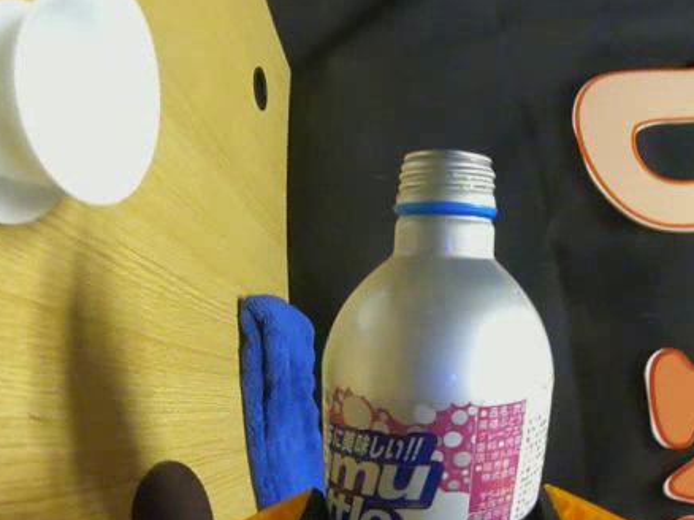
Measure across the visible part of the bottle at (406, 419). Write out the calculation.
Actual size ≈ 5.3 cm
Edges: (324, 419), (549, 419)
Size in the image = 549 − 324 = 225 px
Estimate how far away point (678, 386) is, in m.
0.426
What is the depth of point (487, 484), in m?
0.106
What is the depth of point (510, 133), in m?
0.550
